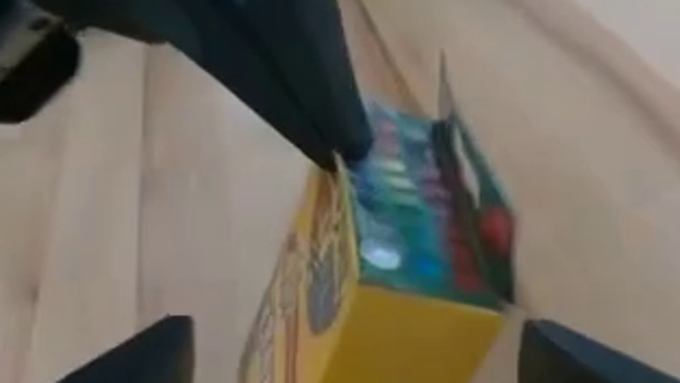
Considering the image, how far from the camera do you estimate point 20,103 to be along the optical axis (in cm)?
21.1

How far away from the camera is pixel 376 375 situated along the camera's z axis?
4.80 inches

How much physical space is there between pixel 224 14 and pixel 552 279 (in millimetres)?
140

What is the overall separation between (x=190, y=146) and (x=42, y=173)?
88 mm

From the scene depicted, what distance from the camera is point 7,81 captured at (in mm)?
198

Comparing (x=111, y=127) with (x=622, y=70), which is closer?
(x=622, y=70)

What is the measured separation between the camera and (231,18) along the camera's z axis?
15.4cm

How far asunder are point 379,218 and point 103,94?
33.7cm

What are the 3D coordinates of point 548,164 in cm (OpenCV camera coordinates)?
(8.0, -1.0, 27.5)

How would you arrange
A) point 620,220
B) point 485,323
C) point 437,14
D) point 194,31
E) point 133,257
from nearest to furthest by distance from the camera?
point 485,323, point 194,31, point 620,220, point 133,257, point 437,14

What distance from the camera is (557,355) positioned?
0.307ft

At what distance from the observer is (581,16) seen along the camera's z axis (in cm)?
34.7

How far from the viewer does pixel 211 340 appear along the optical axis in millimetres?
250

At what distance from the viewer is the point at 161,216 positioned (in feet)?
1.033

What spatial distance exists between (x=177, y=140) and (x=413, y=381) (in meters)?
0.264

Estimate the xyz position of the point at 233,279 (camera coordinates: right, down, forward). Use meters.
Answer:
(-0.042, 0.035, 0.272)

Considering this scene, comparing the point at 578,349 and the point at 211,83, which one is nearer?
the point at 578,349

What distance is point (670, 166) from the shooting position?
25.8 centimetres

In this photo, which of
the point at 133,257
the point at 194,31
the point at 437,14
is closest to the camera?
the point at 194,31

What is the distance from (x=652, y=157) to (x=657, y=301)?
67mm

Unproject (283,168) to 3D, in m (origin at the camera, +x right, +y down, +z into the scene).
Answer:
(-0.026, -0.010, 0.318)

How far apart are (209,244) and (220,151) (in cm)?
6.6

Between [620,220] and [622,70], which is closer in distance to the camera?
[620,220]
